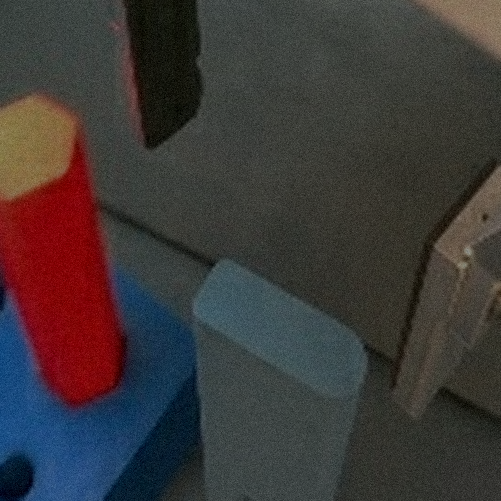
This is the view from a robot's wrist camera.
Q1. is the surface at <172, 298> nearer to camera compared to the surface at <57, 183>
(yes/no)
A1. No

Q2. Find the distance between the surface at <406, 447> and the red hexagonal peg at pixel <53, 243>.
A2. 20.6 cm

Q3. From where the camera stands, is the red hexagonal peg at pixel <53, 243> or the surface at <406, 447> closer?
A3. The red hexagonal peg at pixel <53, 243>

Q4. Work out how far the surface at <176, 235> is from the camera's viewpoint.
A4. 37.8 cm

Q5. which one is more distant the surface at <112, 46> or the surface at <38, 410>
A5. The surface at <112, 46>

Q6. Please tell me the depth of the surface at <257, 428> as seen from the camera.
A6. 18.7 cm

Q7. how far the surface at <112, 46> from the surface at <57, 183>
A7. 20.5 cm

